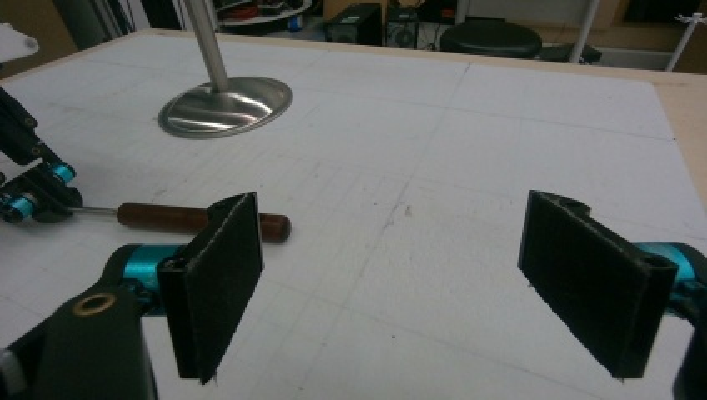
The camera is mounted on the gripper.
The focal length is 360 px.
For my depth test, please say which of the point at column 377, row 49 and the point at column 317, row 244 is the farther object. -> The point at column 377, row 49.
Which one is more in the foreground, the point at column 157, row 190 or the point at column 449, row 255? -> The point at column 449, row 255.
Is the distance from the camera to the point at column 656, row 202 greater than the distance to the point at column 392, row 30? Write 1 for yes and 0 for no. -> 0
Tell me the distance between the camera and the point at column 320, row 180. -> ~293 millimeters.
